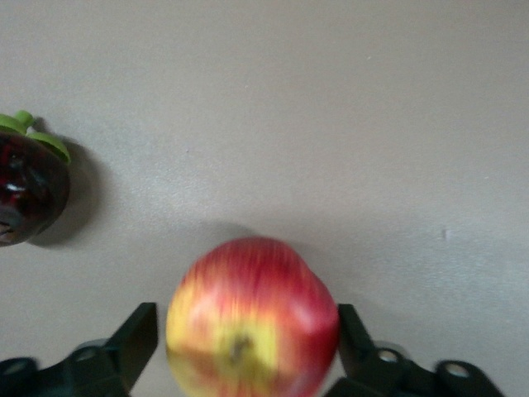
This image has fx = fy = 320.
Suppose the apple seen at x=252, y=327 is dragged straight away from the purple fruit seen at x=34, y=169. Which way does it move in the camera's view, right or left?
Right.
If I'm looking into the lens and want the apple seen at x=252, y=327 moved next to the purple fruit seen at x=34, y=169, do I move it to my right or left?
Right.
